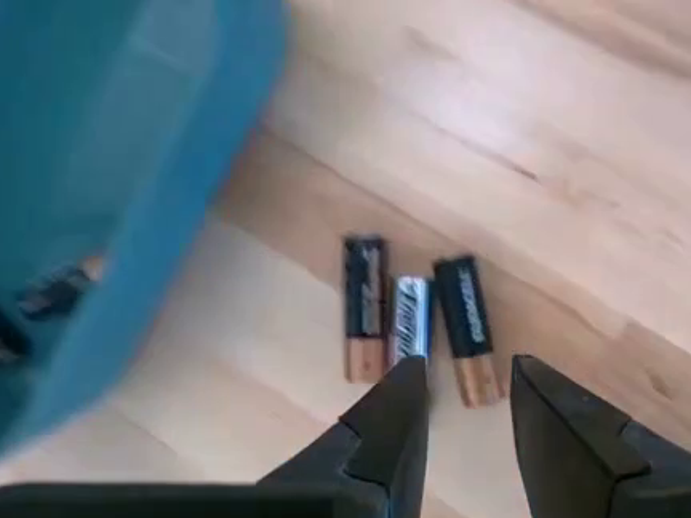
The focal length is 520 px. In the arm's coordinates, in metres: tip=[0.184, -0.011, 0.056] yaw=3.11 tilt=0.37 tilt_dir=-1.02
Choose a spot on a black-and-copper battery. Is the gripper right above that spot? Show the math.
Black-and-copper battery: pixel (458, 278)
Where the gripper would land: (488, 342)
Offset right in the image ≈ -0.010 m
Offset up in the image ≈ 0.020 m
Image right, in the arm's axes = (cos(yaw), sin(yaw)) = (cos(3.11), sin(3.11)) = (-1.000, 0.032)
Image up, in the arm's axes = (-sin(yaw), cos(yaw)) = (-0.032, -1.000)
Move = offset right * image right + offset up * image up = -0.010 * (-1.000, 0.032) + 0.020 * (-0.032, -1.000) = (0.009, -0.020) m
Goal = tip + move = (0.184, -0.011) + (0.009, -0.020) = (0.193, -0.031) m
Distance to move = sqrt(0.009^2 + (-0.020)^2) = 0.022 m
Lined up (within 0.02 m)? 0.022 >= 0.02, so no
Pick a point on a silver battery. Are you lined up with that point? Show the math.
Silver battery: pixel (411, 288)
Where the gripper would land: (488, 342)
Offset right in the image ≈ -0.025 m
Offset up in the image ≈ 0.017 m
Image right, in the arm's axes = (cos(yaw), sin(yaw)) = (cos(3.11), sin(3.11)) = (-1.000, 0.032)
Image up, in the arm's axes = (-sin(yaw), cos(yaw)) = (-0.032, -1.000)
Move = offset right * image right + offset up * image up = -0.025 * (-1.000, 0.032) + 0.017 * (-0.032, -1.000) = (0.024, -0.018) m
Goal = tip + move = (0.184, -0.011) + (0.024, -0.018) = (0.208, -0.029) m
Distance to move = sqrt(0.024^2 + (-0.018)^2) = 0.030 m
Lined up (within 0.02 m)? 0.030 >= 0.02, so no
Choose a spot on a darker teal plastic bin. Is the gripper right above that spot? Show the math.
Darker teal plastic bin: pixel (80, 103)
Where the gripper would land: (488, 342)
Offset right in the image ≈ -0.151 m
Offset up in the image ≈ 0.084 m
Image right, in the arm's axes = (cos(yaw), sin(yaw)) = (cos(3.11), sin(3.11)) = (-1.000, 0.032)
Image up, in the arm's axes = (-sin(yaw), cos(yaw)) = (-0.032, -1.000)
Move = offset right * image right + offset up * image up = -0.151 * (-1.000, 0.032) + 0.084 * (-0.032, -1.000) = (0.148, -0.089) m
Goal = tip + move = (0.184, -0.011) + (0.148, -0.089) = (0.332, -0.100) m
Distance to move = sqrt(0.148^2 + (-0.089)^2) = 0.173 m
Lined up (within 0.02 m)? 0.173 >= 0.02, so no
